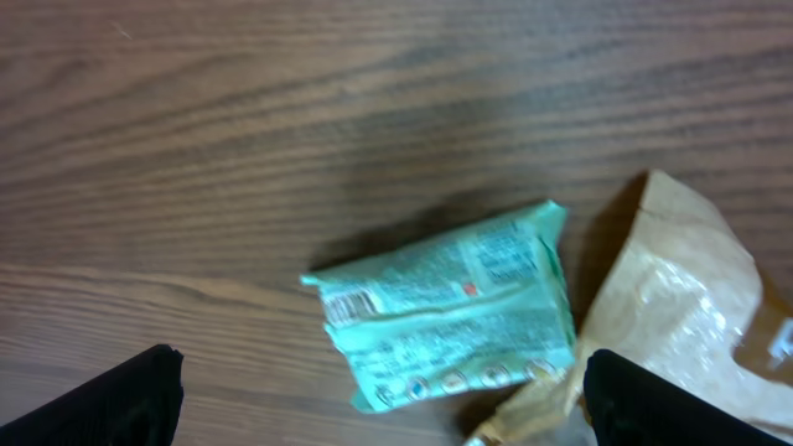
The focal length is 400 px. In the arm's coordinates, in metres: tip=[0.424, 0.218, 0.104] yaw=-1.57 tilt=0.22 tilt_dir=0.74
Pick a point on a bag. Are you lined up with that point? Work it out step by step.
Bag: pixel (669, 309)
Where the gripper would land: (423, 248)
Error right in the image ~ 0.090 m
Error up in the image ~ -0.008 m
Image right, in the arm's axes = (cos(yaw), sin(yaw)) = (cos(-1.57), sin(-1.57)) = (0.001, -1.000)
Image up, in the arm's axes = (-sin(yaw), cos(yaw)) = (1.000, 0.001)
Move = error right * image right + error up * image up = 0.090 * (0.001, -1.000) + (-0.008) * (1.000, 0.001) = (-0.008, -0.090) m
Target = tip + move = (0.424, 0.218) + (-0.008, -0.090) = (0.416, 0.128) m
Length of the move = sqrt((-0.008)**2 + (-0.090)**2) = 0.090 m
Lined up (within 0.02 m)? 0.090 >= 0.02, so no
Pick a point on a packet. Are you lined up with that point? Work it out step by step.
Packet: pixel (446, 304)
Where the gripper would land: (423, 248)
Error right in the image ~ 0.012 m
Error up in the image ~ -0.025 m
Image right, in the arm's axes = (cos(yaw), sin(yaw)) = (cos(-1.57), sin(-1.57)) = (0.001, -1.000)
Image up, in the arm's axes = (-sin(yaw), cos(yaw)) = (1.000, 0.001)
Move = error right * image right + error up * image up = 0.012 * (0.001, -1.000) + (-0.025) * (1.000, 0.001) = (-0.025, -0.012) m
Target = tip + move = (0.424, 0.218) + (-0.025, -0.012) = (0.399, 0.206) m
Length of the move = sqrt((-0.025)**2 + (-0.012)**2) = 0.028 m
Lined up (within 0.02 m)? 0.028 >= 0.02, so no
